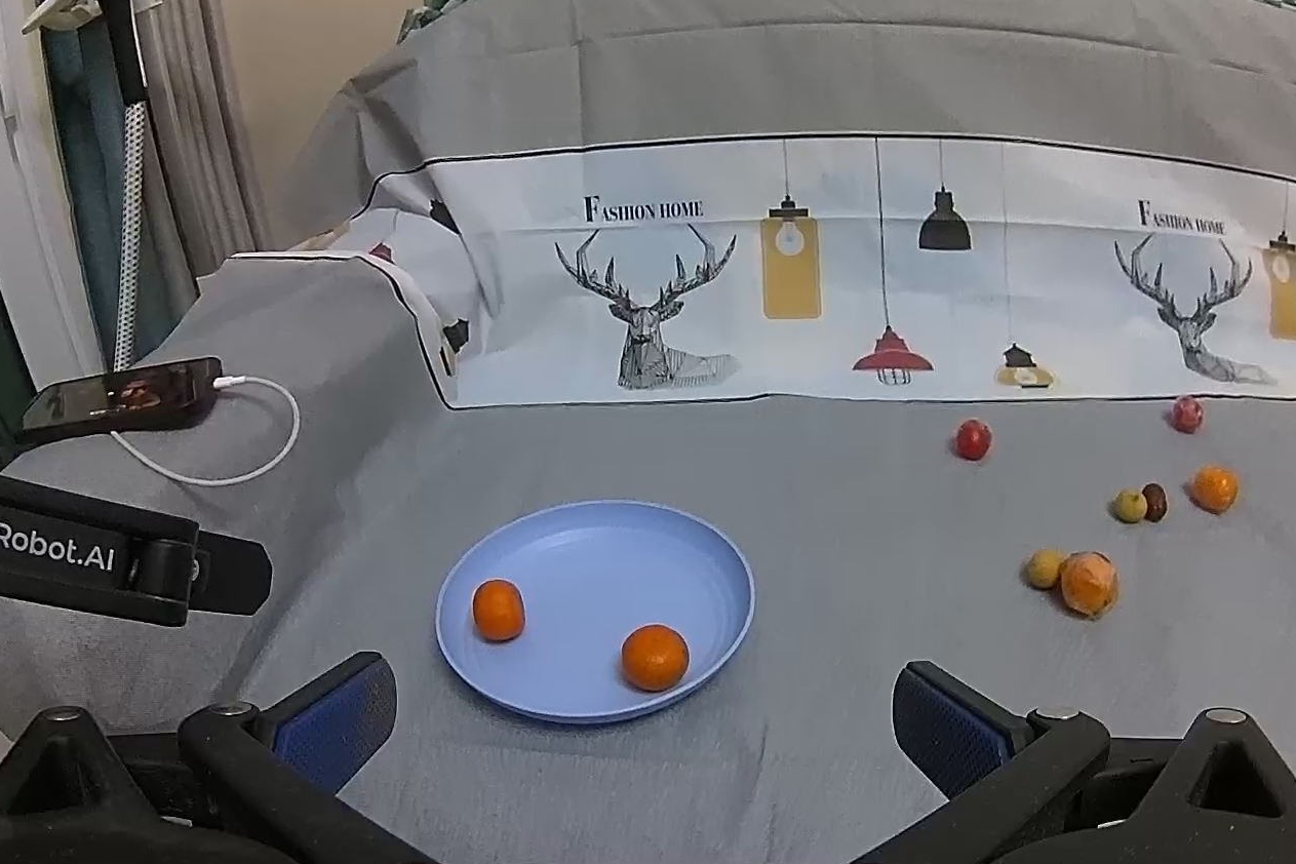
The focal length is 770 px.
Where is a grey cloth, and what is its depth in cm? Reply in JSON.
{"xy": [376, 473], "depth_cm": 61.8}
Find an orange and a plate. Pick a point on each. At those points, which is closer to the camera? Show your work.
Orange: pixel (655, 654), depth ≈ 41.5 cm
Plate: pixel (598, 571), depth ≈ 51.1 cm
Comparison: 41.5 < 51.1
Closer to the camera: orange
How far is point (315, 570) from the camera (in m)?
0.525
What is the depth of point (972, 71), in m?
0.663
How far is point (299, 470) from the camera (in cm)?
51.1
